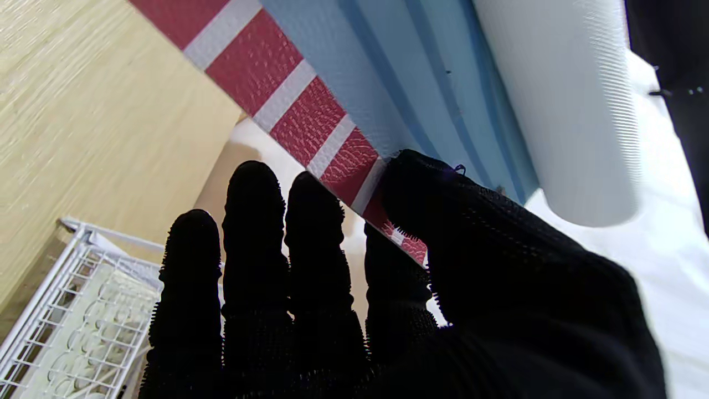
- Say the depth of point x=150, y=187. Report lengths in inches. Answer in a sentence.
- It's about 14.5 inches away.
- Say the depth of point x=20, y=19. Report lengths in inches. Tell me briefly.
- Estimated at 6.5 inches.
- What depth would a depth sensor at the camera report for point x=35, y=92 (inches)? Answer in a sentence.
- I'd estimate 7.5 inches.
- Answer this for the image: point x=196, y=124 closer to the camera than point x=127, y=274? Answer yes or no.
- no
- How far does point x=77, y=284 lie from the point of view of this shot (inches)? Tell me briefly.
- About 9.5 inches.
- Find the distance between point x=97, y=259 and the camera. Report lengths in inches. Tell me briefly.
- Estimated at 10.0 inches.
